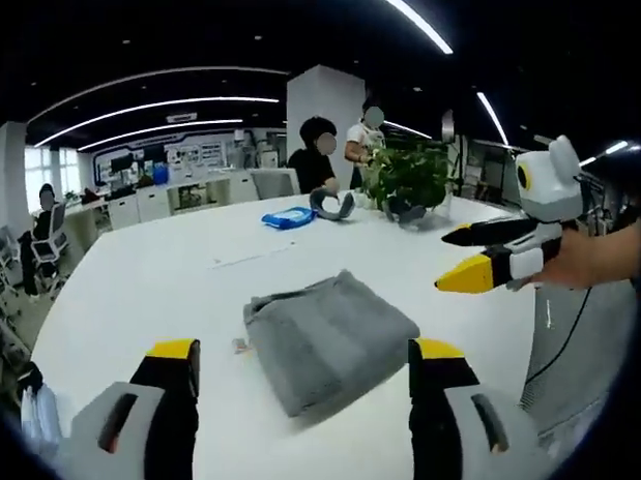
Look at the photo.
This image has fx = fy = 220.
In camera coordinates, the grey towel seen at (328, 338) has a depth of 0.232 meters.
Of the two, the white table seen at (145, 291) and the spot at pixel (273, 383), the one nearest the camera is the spot at pixel (273, 383).
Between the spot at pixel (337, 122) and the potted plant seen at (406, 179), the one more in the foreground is the potted plant seen at (406, 179).
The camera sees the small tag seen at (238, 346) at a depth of 0.253 meters.
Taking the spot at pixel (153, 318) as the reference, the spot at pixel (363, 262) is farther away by 0.223 meters.
